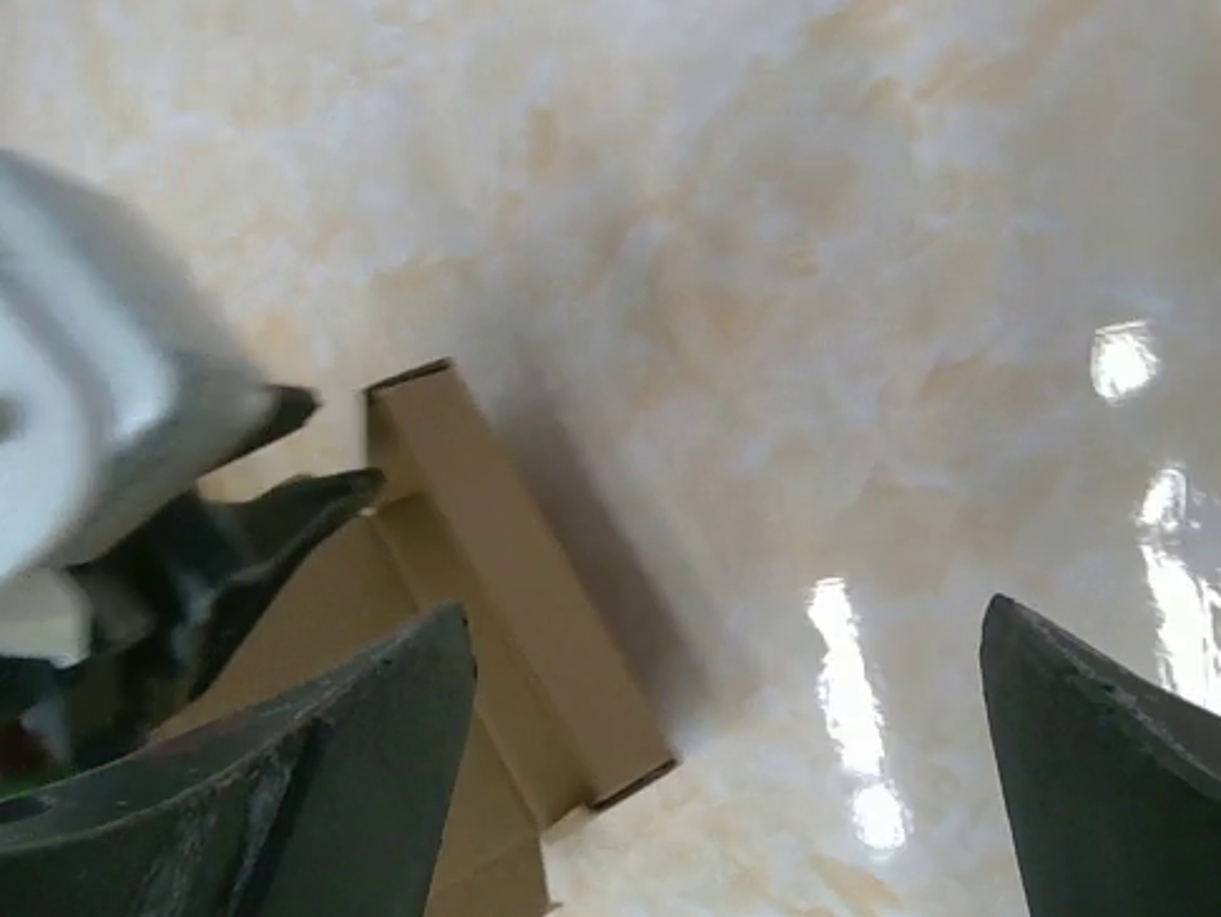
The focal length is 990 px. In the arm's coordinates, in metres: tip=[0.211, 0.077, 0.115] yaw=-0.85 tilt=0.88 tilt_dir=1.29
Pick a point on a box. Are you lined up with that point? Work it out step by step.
Box: pixel (528, 752)
Going straight down, the gripper lands at: (983, 506)
Error right in the picture ≈ -0.123 m
Error up in the picture ≈ -0.082 m
Picture right, in the arm's axes = (cos(yaw), sin(yaw)) = (cos(-0.85), sin(-0.85)) = (0.660, -0.751)
Picture up, in the arm's axes = (-sin(yaw), cos(yaw)) = (0.751, 0.660)
Move = error right · picture right + error up · picture up = -0.123 · (0.660, -0.751) + (-0.082) · (0.751, 0.660) = (-0.143, 0.038) m
Goal = tip + move = (0.211, 0.077) + (-0.143, 0.038) = (0.068, 0.115) m
Distance to move = √((-0.143)² + 0.038²) = 0.148 m
Lined up (within 0.02 m)? 0.148 ≥ 0.02, so no
